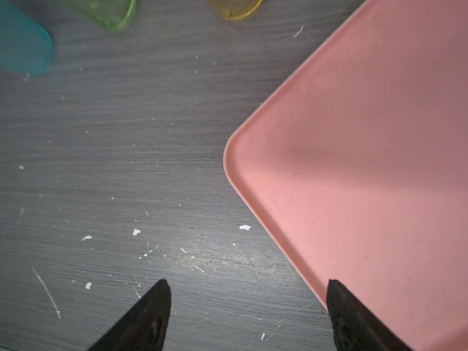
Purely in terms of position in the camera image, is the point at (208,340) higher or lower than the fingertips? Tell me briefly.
The point at (208,340) is lower in the camera image.
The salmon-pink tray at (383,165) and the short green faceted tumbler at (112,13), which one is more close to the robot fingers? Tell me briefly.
Looks like the salmon-pink tray.
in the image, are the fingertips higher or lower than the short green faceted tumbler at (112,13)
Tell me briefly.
The fingertips are lower in the image.
